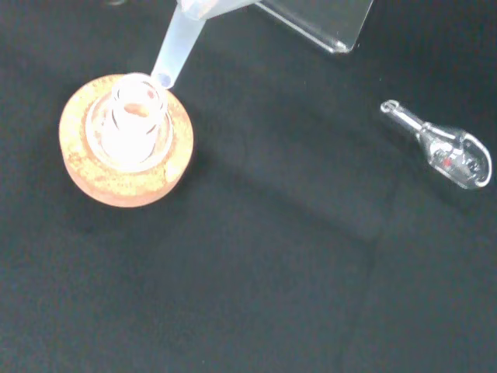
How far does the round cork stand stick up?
1.2 inches
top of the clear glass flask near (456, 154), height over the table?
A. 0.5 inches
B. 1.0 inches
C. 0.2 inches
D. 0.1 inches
B
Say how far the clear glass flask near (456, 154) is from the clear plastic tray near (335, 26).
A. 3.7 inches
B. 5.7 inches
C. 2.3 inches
B
